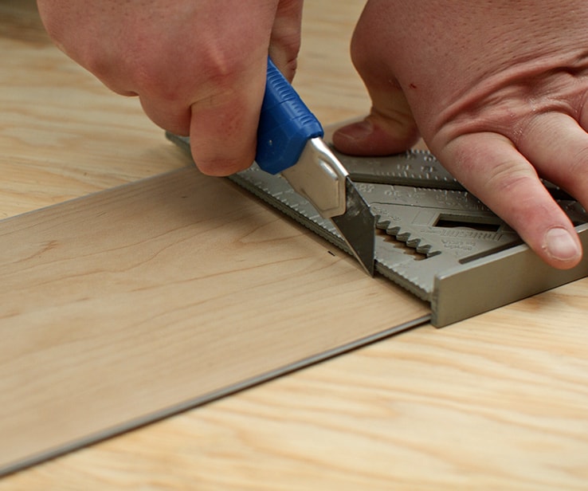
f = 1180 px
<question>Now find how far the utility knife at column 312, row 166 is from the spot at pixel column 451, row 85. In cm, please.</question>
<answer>10.4 cm.</answer>
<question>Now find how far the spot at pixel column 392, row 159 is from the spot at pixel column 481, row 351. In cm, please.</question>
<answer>16.5 cm.</answer>
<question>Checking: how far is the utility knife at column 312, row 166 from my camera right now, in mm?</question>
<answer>479 mm.</answer>
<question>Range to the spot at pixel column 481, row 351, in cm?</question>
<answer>44.5 cm.</answer>
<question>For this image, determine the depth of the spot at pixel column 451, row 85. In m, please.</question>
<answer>0.548 m.</answer>
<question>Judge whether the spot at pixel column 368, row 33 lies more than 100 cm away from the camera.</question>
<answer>No.</answer>
